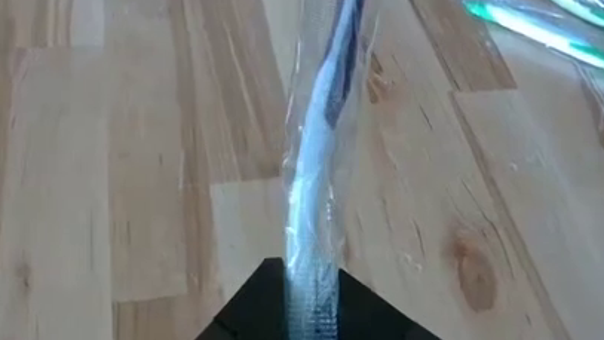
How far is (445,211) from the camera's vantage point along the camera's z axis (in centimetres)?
22.9

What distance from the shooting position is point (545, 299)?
0.214 m

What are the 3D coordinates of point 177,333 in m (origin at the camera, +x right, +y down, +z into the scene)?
(-0.048, 0.063, 0.176)

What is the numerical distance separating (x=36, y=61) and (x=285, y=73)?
0.126m

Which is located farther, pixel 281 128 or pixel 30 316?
pixel 281 128

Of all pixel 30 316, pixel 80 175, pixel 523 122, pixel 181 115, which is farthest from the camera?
pixel 523 122

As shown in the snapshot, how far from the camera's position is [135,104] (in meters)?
0.229

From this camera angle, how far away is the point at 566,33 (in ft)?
0.994

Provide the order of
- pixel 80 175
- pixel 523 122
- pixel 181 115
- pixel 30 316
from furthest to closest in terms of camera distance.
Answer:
1. pixel 523 122
2. pixel 181 115
3. pixel 80 175
4. pixel 30 316

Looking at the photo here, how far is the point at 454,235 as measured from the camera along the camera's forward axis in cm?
22.3

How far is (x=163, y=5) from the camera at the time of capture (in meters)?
0.268

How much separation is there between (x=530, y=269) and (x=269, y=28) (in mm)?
179

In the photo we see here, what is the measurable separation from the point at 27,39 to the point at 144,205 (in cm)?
11.6

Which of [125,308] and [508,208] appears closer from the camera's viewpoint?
[125,308]

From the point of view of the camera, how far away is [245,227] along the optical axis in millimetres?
206

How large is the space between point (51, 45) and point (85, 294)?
13.6cm

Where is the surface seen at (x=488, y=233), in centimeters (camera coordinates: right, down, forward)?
(8.5, 3.0, 22.7)

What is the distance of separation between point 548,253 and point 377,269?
82mm

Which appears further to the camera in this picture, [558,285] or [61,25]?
[61,25]

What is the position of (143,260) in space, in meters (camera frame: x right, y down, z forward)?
(-0.065, 0.037, 0.189)

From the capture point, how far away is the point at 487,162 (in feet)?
0.818

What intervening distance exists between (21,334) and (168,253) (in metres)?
0.063

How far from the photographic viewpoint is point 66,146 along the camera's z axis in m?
0.210
